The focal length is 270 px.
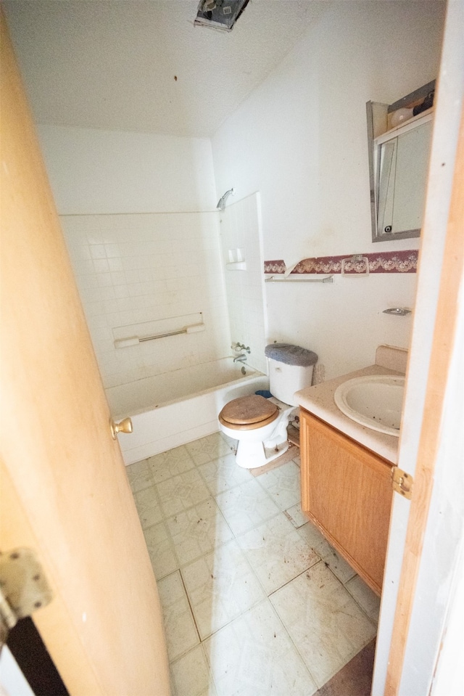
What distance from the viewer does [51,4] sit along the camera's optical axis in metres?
1.06

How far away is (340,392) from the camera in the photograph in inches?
41.1

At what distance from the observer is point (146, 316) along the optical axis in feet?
7.98

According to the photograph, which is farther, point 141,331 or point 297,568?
point 141,331

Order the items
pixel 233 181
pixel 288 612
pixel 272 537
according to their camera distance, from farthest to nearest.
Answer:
pixel 233 181 → pixel 272 537 → pixel 288 612

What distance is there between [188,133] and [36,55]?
3.60 ft

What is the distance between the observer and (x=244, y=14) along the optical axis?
3.80 ft

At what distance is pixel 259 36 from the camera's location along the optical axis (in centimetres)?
128

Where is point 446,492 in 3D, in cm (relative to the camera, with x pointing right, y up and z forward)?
(34, -23, 42)

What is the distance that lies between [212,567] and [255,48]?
2541 mm

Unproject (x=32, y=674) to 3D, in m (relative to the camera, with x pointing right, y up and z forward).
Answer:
(-0.28, -0.46, 0.38)

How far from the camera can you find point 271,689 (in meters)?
0.87

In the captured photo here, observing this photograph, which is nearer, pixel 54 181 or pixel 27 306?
pixel 27 306

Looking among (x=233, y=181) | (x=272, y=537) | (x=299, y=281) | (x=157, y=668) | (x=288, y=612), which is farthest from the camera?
(x=233, y=181)

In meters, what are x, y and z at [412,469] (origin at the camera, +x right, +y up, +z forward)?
(0.32, -0.21, 0.47)

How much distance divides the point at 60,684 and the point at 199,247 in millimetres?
2552

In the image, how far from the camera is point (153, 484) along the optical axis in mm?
1737

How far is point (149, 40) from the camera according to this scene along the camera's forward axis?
126 centimetres

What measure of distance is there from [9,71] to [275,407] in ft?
5.34

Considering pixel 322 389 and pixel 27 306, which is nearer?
pixel 27 306

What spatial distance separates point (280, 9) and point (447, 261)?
1587mm

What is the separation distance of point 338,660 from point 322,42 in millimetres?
2493

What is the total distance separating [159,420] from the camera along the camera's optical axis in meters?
1.94
